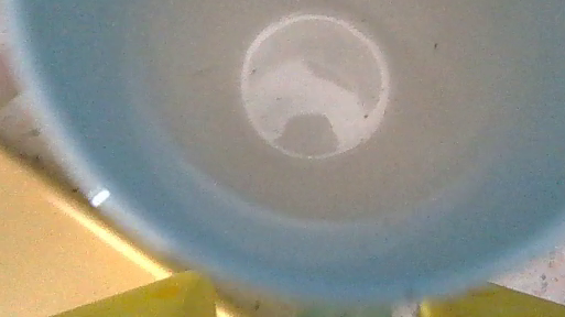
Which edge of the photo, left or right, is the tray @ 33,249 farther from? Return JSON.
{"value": "right"}
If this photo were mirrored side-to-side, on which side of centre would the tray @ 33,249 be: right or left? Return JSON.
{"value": "right"}
